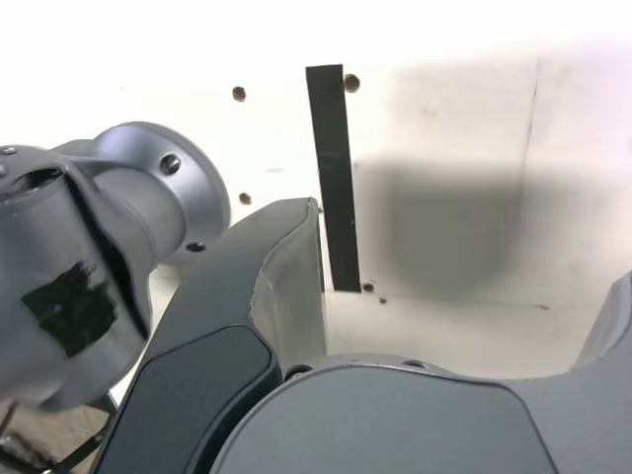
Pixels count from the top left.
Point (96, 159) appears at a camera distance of 23.5 centimetres.
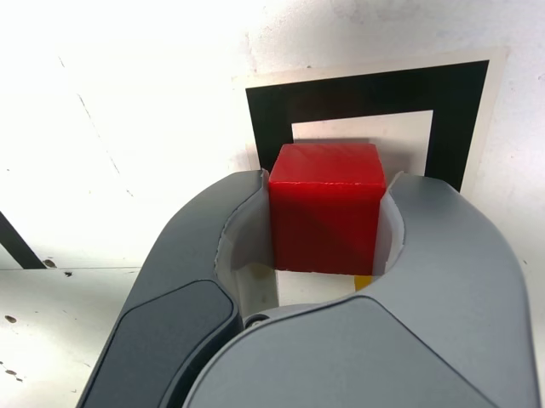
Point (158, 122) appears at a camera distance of 15.9 centimetres.
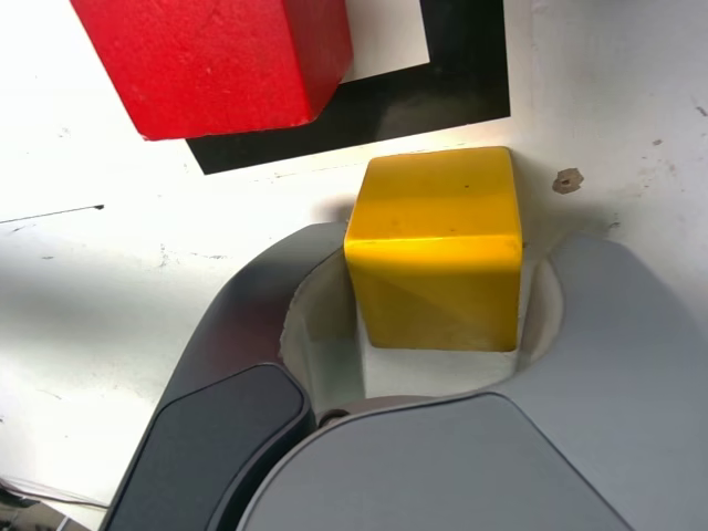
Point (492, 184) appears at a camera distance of 10.3 centimetres.
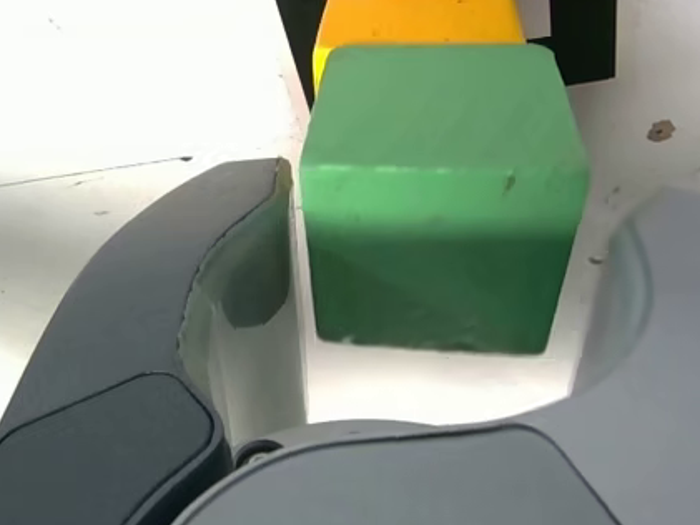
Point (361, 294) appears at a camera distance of 10.6 centimetres.
